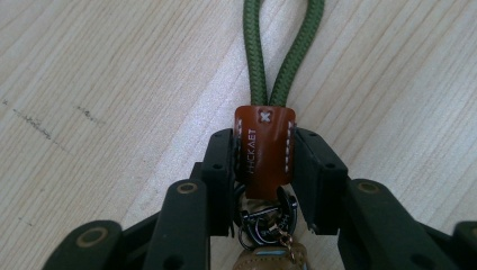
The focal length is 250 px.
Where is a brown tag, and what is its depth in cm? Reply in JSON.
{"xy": [263, 128], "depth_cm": 8.4}
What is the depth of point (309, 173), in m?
0.076
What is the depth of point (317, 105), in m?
0.108
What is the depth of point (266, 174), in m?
0.087
